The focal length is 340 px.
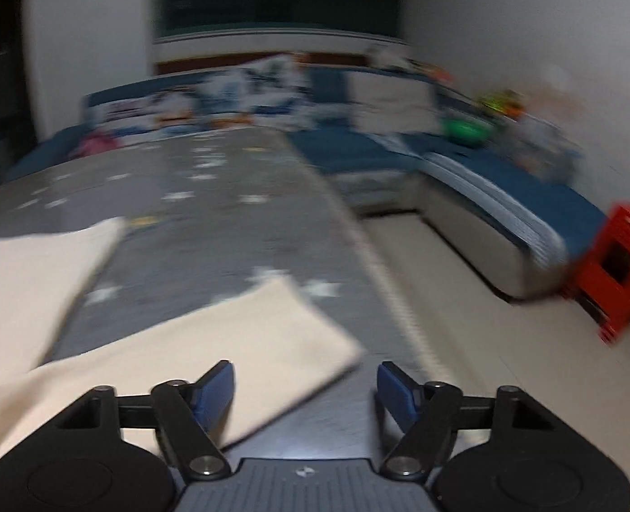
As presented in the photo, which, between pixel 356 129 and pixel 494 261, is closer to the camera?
pixel 494 261

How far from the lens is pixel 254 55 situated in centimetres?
198.8

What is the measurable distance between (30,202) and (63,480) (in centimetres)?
52.5

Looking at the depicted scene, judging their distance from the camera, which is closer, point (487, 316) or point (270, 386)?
point (270, 386)

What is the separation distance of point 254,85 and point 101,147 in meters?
0.867

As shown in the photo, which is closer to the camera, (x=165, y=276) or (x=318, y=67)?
(x=165, y=276)

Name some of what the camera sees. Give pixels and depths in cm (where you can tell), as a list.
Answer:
- blue sofa (485,185): 126.2 cm
- red stool (621,267)

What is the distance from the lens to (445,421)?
2.72 inches

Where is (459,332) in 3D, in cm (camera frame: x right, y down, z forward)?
(51.1, 26.1, 107.6)

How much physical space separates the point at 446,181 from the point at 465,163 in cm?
17.4

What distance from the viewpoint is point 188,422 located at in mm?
69

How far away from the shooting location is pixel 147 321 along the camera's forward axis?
7.81 inches

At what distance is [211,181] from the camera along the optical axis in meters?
0.383

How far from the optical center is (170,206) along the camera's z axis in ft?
1.091

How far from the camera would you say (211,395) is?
0.343ft

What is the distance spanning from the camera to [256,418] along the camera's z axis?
14.5 centimetres

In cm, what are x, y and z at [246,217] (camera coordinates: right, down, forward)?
(-6.4, -3.6, 31.0)

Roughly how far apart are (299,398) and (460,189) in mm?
1383
